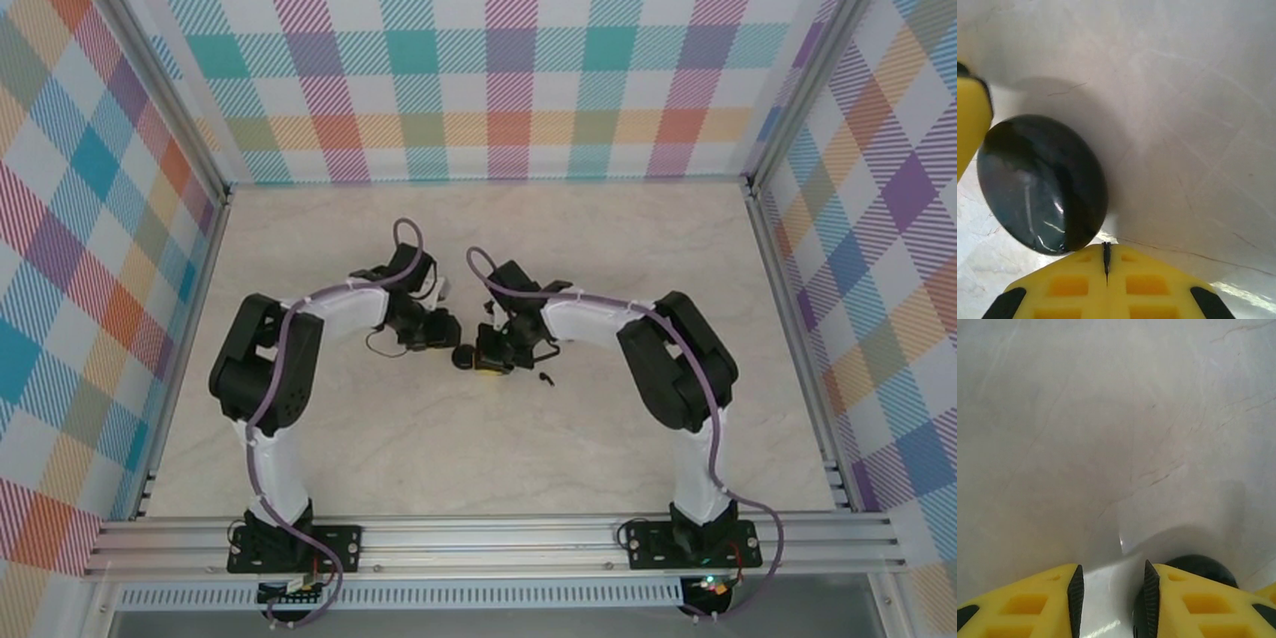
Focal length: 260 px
<question>Please report the distance between the lens and the glossy black round charging case at pixel (1043, 183). Answer in a sentence.</question>
<answer>From where the picture was taken, the glossy black round charging case at pixel (1043, 183) is about 71 millimeters away.</answer>
<question>I'd like the distance from the camera to pixel (1177, 178). Answer in a sentence.</question>
<answer>In this image, the depth of pixel (1177, 178) is roughly 74 millimeters.</answer>
<question>I'd like the distance from the camera to pixel (971, 214). Answer in a sentence.</question>
<answer>The distance between the lens and pixel (971, 214) is 147 millimeters.</answer>
<question>How far apart are the glossy black round charging case at pixel (1043, 183) and pixel (1177, 178) in real space, point to point? Answer in a sentence.</question>
<answer>The straight-line distance between the glossy black round charging case at pixel (1043, 183) and pixel (1177, 178) is 37 millimeters.</answer>
<question>i need the depth for pixel (1152, 220)
Answer in a sentence.</question>
<answer>Seen from the camera, pixel (1152, 220) lies at a depth of 84 millimeters.</answer>
